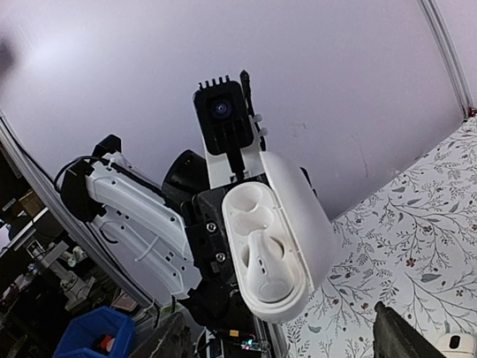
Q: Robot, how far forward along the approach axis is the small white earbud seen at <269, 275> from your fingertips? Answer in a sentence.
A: The approach depth from the fingertips to the small white earbud seen at <269, 275> is about 0.8 centimeters.
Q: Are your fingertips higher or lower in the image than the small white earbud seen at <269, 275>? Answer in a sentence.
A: In the image, the fingertips appear lower than the small white earbud seen at <269, 275>.
